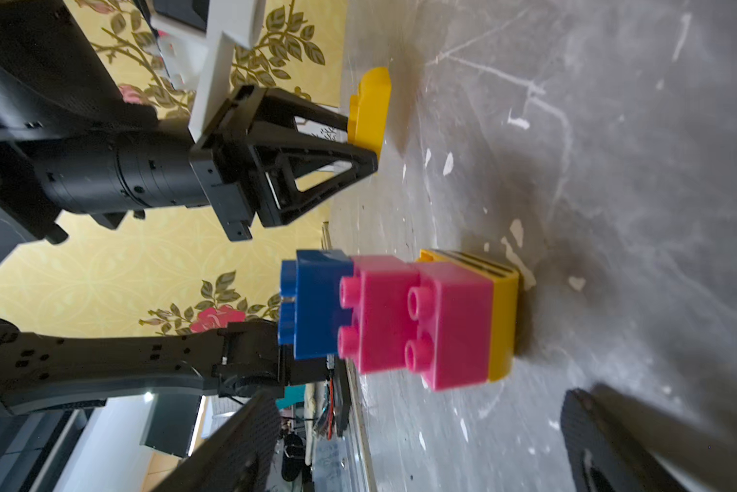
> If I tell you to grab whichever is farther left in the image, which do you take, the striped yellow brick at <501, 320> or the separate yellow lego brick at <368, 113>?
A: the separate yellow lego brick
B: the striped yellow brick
A
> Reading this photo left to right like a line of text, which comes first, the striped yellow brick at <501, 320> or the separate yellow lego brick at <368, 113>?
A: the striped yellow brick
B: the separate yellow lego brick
B
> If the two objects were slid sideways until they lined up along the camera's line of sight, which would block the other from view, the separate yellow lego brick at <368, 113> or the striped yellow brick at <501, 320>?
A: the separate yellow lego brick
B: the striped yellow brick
B
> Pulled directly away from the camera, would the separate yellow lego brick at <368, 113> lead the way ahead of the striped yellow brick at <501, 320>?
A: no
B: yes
B
